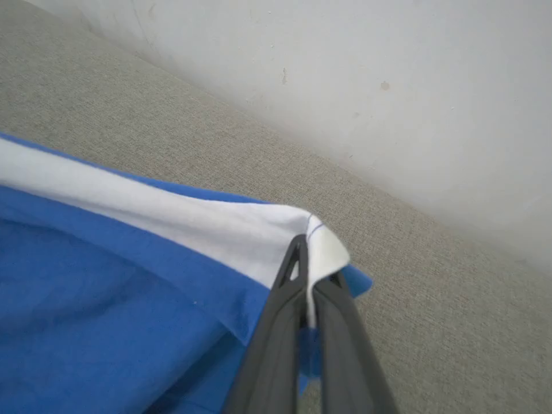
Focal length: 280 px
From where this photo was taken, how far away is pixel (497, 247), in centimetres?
35.7 cm

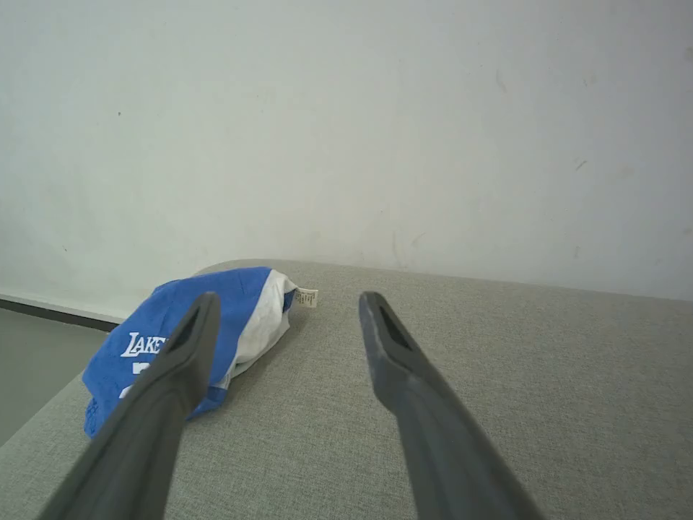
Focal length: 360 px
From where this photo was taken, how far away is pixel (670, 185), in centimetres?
49.2 cm

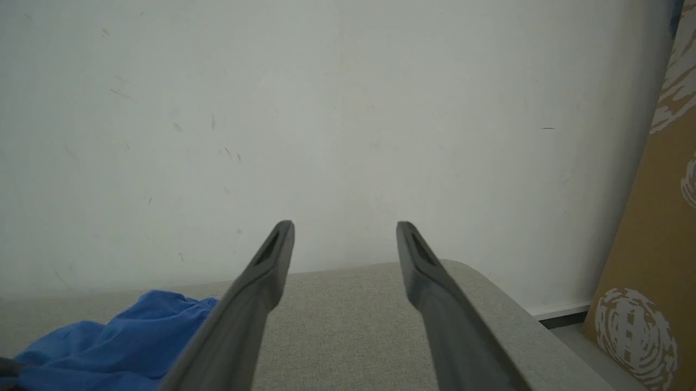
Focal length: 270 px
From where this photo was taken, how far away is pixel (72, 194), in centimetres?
48.6 cm

